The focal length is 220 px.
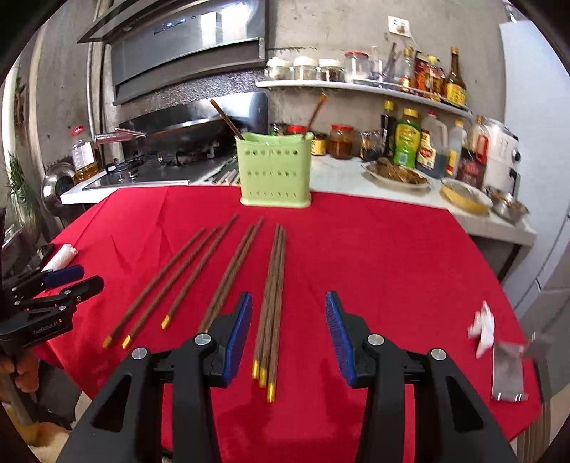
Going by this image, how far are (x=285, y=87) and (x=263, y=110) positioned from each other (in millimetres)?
136

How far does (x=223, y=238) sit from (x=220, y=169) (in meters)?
0.407

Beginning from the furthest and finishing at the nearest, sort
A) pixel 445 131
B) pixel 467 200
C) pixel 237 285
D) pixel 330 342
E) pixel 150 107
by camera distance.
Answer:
pixel 150 107 → pixel 445 131 → pixel 467 200 → pixel 237 285 → pixel 330 342

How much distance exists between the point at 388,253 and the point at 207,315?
263 mm

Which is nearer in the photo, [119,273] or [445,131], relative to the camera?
[119,273]

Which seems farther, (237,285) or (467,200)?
(467,200)

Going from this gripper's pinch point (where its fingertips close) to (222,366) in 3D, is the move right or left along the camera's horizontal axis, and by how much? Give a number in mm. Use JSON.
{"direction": "left", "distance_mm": 24}

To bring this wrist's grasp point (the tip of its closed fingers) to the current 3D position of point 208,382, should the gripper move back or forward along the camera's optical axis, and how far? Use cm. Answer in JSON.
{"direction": "back", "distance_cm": 6.7}

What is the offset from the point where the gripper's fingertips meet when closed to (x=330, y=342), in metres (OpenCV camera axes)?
(0.041, 0.061, 0.067)

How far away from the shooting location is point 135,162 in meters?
0.801

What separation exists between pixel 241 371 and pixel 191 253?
197mm

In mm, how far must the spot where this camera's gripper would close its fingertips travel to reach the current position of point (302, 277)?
143

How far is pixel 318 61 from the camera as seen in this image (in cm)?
57.3

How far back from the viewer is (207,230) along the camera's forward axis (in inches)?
14.12

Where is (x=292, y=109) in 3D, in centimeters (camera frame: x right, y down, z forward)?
(2.0, -53.3, 75.9)

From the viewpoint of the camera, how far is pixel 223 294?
241 mm

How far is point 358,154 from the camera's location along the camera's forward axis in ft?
2.681

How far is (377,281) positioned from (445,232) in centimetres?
23.2

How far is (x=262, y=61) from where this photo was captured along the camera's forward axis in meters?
0.617

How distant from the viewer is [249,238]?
1.102 ft

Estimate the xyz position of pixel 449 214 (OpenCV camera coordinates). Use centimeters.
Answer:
(38.6, -7.0, 41.5)

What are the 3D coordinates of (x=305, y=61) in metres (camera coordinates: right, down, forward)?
(0.059, -0.615, 0.552)

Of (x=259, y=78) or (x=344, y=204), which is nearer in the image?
(x=344, y=204)

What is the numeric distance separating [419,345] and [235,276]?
23.0cm

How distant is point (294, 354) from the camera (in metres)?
0.187

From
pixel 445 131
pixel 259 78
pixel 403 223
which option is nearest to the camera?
pixel 403 223

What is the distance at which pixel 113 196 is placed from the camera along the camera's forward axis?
0.528m
